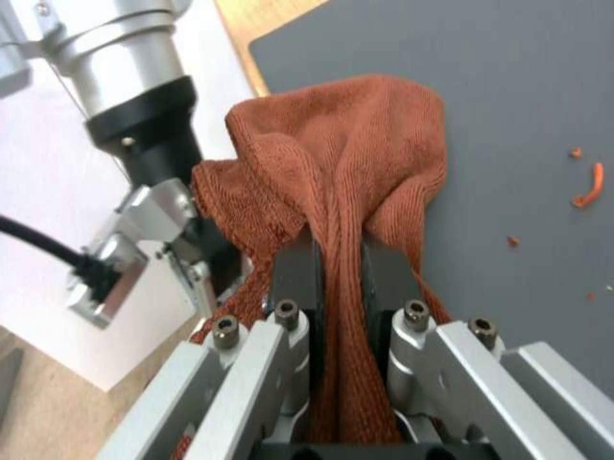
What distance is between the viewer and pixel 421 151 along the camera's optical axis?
160mm

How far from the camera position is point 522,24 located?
0.24 metres

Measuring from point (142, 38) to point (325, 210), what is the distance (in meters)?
0.15

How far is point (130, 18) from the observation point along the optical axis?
18.1cm

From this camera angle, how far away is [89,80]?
0.18m

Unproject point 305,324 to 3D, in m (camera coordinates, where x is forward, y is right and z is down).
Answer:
(0.084, -0.001, 0.019)

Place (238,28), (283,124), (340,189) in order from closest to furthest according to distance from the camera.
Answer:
(340,189) < (283,124) < (238,28)

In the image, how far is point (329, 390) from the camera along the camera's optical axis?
3.91 inches

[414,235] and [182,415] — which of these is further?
[414,235]

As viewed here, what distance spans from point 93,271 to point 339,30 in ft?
0.82

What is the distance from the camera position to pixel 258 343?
0.07 metres

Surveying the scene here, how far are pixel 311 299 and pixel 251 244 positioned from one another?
2.41 inches

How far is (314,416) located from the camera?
97 mm

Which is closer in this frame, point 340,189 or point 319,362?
point 319,362

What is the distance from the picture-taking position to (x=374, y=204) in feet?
0.45

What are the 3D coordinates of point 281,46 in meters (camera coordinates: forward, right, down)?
(0.305, -0.027, -0.135)

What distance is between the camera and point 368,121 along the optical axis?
0.16 m

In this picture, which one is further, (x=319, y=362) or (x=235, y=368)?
(x=319, y=362)

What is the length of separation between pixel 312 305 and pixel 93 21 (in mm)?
179

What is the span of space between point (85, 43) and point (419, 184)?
0.625 ft

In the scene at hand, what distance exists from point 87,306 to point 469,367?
0.649 feet

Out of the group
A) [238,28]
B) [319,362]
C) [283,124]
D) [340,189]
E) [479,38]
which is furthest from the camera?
[238,28]

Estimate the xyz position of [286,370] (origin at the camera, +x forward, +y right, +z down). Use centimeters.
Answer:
(7.8, -0.5, 2.6)
